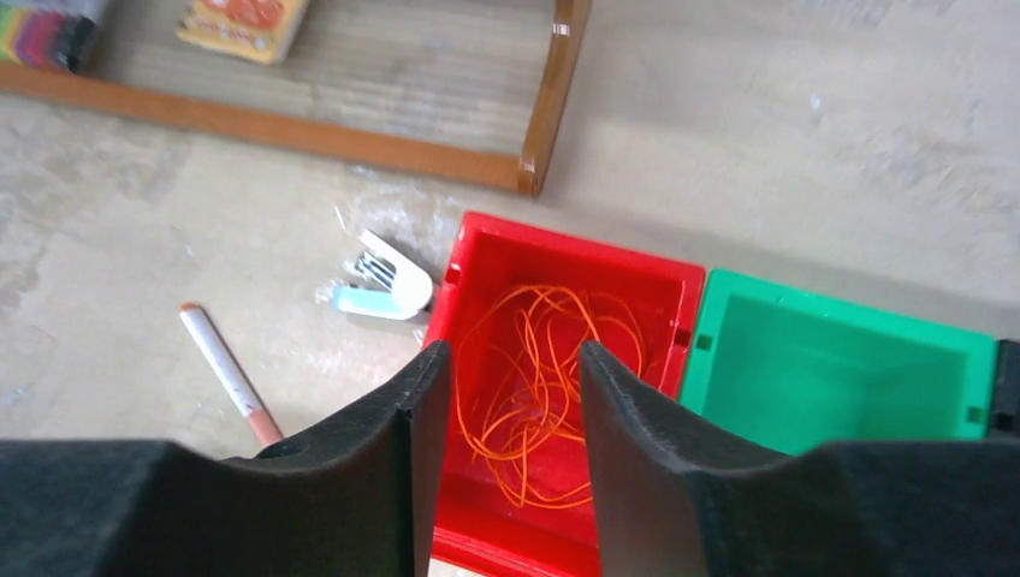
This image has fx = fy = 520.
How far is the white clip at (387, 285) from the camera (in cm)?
31.8
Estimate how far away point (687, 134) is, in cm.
33.4
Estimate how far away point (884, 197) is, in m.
0.311
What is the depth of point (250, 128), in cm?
35.3
